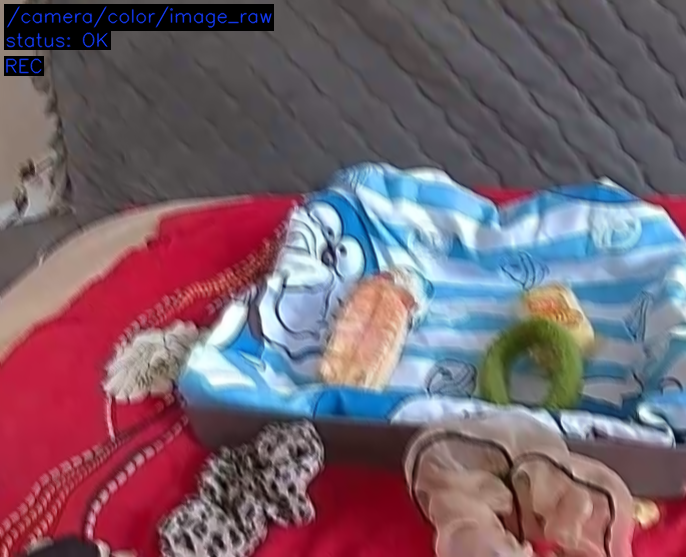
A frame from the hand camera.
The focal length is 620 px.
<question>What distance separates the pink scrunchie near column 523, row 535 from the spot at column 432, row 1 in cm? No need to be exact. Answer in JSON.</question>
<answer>{"value_cm": 61}</answer>
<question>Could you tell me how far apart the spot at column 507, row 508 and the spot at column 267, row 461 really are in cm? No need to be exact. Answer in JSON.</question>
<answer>{"value_cm": 13}</answer>
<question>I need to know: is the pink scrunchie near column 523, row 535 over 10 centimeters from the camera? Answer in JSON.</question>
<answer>{"value": true}</answer>
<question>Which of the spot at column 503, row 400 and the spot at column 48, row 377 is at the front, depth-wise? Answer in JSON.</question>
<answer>{"value": "spot at column 503, row 400"}</answer>
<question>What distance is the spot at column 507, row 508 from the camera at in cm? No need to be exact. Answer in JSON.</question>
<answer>{"value_cm": 25}</answer>
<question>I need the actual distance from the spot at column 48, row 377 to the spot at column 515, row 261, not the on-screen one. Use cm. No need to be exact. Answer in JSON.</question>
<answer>{"value_cm": 39}</answer>
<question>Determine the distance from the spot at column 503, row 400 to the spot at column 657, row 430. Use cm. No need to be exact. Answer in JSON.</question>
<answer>{"value_cm": 9}</answer>
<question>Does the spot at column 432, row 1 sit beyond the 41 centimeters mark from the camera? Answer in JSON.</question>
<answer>{"value": true}</answer>
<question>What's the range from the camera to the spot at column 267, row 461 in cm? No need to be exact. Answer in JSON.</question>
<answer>{"value_cm": 30}</answer>
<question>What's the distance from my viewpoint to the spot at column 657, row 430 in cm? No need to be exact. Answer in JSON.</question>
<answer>{"value_cm": 25}</answer>
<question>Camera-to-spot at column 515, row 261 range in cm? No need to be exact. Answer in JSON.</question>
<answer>{"value_cm": 46}</answer>
